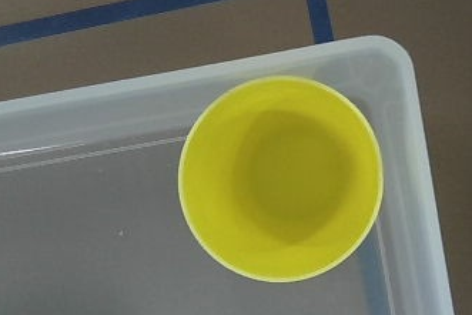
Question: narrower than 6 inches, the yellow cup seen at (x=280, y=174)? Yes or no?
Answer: Yes

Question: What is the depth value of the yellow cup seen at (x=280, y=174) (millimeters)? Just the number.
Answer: 307

